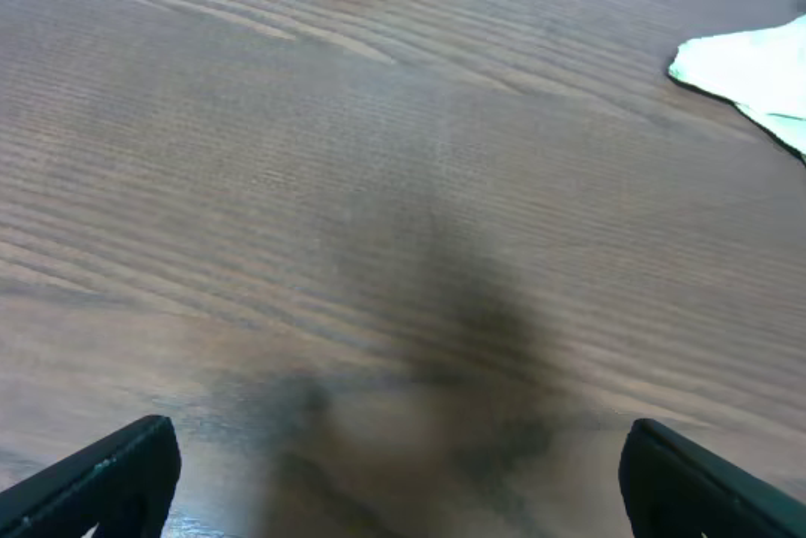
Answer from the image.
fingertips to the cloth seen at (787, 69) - 402mm
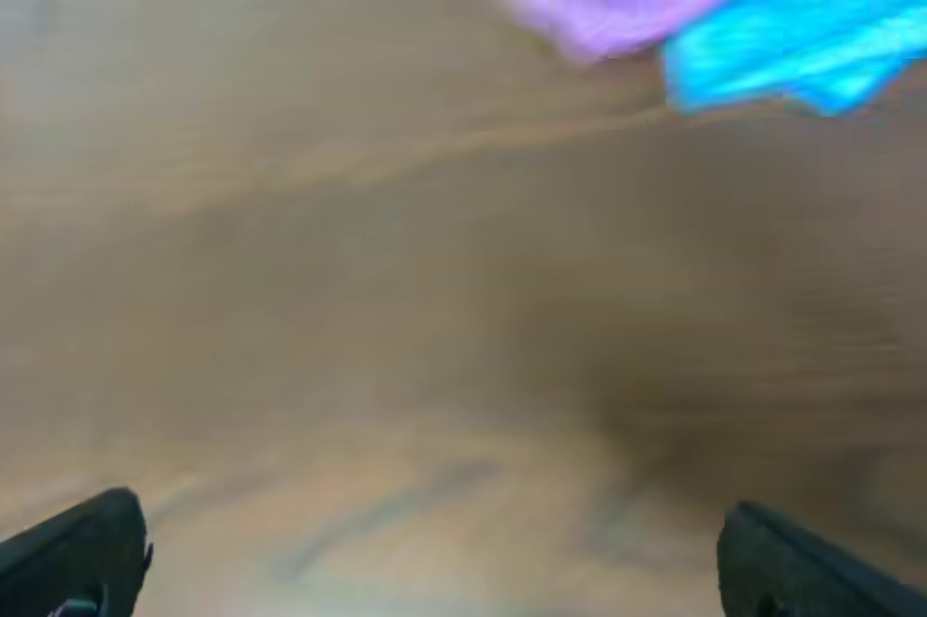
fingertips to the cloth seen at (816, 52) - 335mm
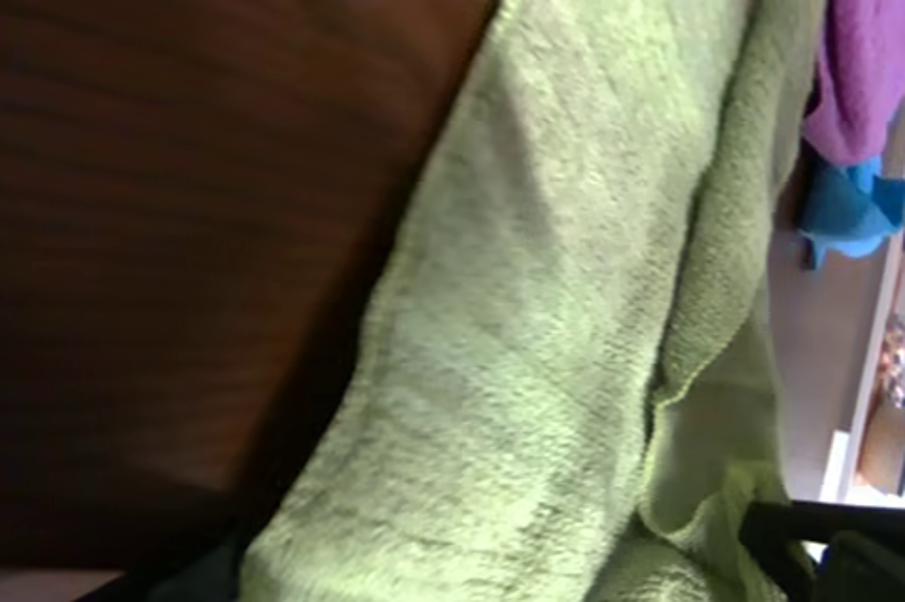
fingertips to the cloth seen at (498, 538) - 58mm
